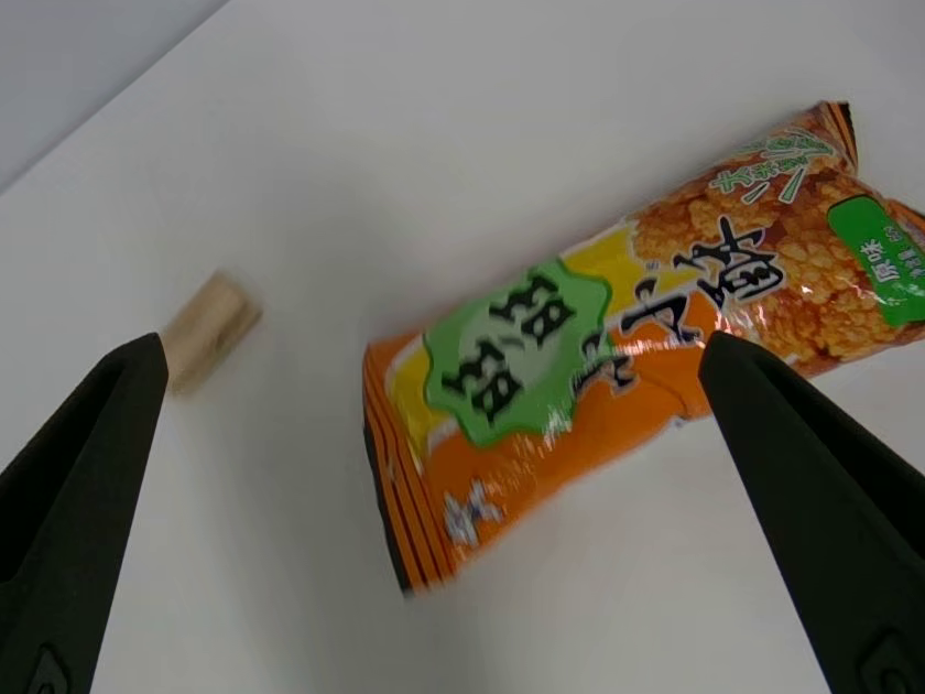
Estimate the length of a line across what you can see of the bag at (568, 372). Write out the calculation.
True span ≈ 20.6 cm
Edge pixels: (370, 465), (915, 210)
Span in the image = √((915 - 370)² + (465 - 210)²) = 602 px
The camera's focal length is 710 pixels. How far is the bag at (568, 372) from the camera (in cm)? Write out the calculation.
Distance from the camera = focal length · true span / span in the image = 710 · 20.6 / 602 = 24.3 cm
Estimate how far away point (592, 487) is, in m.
0.28
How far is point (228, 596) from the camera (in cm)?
32.8
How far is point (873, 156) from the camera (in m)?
0.26
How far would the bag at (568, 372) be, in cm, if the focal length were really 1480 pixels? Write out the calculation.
Distance from the camera = focal length · true span / span in the image = 1480 · 20.6 / 602 = 50.6 cm
